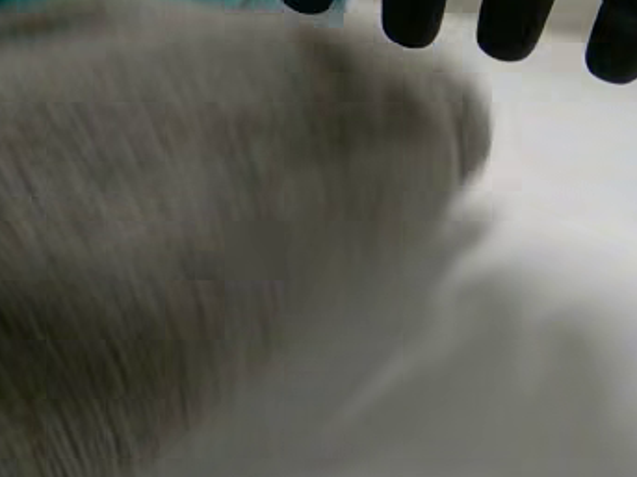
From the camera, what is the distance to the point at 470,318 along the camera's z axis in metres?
0.212

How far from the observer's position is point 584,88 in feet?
1.540

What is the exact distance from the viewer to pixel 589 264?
9.67 inches

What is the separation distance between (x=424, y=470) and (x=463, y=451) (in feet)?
0.036

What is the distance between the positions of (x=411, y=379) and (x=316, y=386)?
0.024 metres

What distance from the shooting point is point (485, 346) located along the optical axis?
0.655 ft

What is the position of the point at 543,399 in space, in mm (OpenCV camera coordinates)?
(55, 40, 180)

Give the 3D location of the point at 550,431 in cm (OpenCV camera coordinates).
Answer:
(5.4, 4.5, 16.9)

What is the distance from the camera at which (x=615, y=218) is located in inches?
11.05

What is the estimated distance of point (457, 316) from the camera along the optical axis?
21.3cm

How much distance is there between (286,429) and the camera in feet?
0.550

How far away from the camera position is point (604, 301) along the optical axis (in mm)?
225

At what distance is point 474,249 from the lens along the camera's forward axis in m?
0.251

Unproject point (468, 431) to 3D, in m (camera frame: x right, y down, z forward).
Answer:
(0.035, 0.045, 0.168)

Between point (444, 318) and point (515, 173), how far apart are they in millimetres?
127
